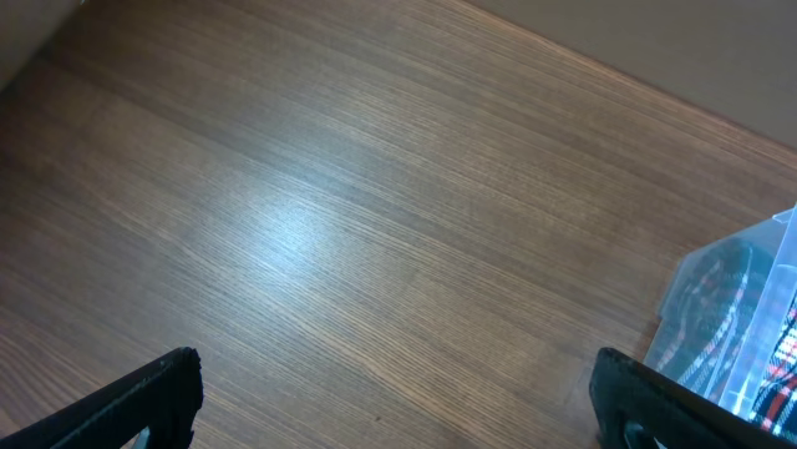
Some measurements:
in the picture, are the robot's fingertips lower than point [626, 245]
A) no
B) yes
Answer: B)
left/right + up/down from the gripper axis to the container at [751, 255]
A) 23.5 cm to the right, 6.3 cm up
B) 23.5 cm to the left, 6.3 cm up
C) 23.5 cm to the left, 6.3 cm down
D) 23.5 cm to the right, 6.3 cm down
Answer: D)
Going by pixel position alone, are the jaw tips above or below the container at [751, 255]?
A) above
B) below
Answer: B)
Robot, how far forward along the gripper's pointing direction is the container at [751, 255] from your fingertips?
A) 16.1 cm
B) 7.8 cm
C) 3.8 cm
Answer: A)
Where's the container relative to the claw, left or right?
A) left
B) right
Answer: B)
